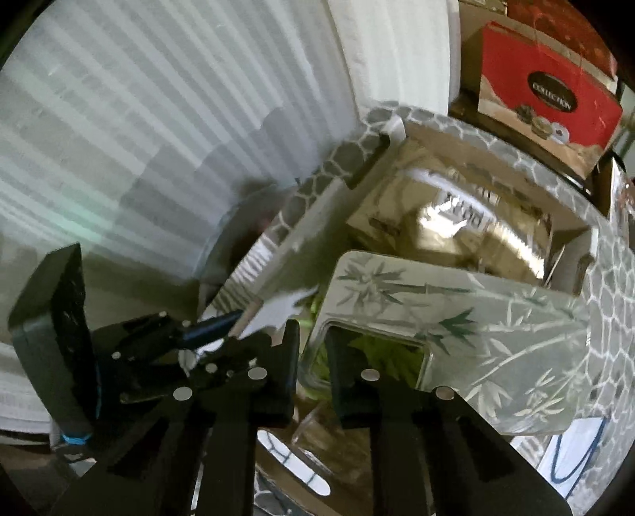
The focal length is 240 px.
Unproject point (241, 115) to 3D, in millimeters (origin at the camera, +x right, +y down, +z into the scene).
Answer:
(-106, -223, 309)

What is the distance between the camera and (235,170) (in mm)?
401

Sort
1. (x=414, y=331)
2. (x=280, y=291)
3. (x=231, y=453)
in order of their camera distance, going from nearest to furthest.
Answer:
1. (x=231, y=453)
2. (x=414, y=331)
3. (x=280, y=291)

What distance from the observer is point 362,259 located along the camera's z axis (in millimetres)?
126

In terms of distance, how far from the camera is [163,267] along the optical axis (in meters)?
0.40

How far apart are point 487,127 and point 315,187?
0.48m

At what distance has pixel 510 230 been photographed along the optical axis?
0.330ft

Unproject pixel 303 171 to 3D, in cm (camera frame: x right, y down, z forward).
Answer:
(-1.7, -18.5, 46.7)

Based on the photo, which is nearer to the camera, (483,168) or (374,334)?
(374,334)

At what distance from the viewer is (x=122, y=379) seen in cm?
10.9

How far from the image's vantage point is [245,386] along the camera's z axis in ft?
0.23

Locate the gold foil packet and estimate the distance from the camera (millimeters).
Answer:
(457, 222), 116 millimeters

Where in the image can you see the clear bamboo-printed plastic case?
(457, 314)

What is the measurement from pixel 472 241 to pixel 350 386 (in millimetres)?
99

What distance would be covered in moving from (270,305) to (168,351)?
8.9 cm

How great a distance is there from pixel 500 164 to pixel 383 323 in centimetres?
13.8

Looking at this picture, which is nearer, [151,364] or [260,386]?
[260,386]

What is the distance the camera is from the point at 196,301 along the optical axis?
0.48m

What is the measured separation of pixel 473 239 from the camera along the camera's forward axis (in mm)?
112
